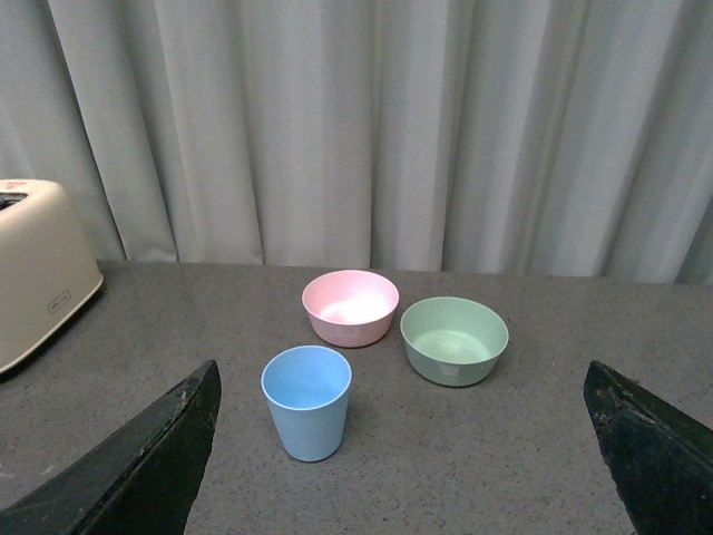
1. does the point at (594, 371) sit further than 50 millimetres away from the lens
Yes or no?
yes
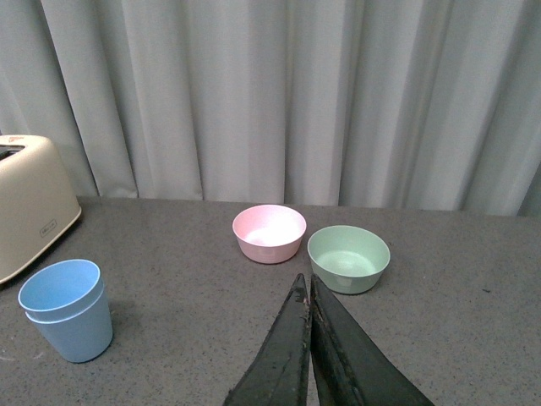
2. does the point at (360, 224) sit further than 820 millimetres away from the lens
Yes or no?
no
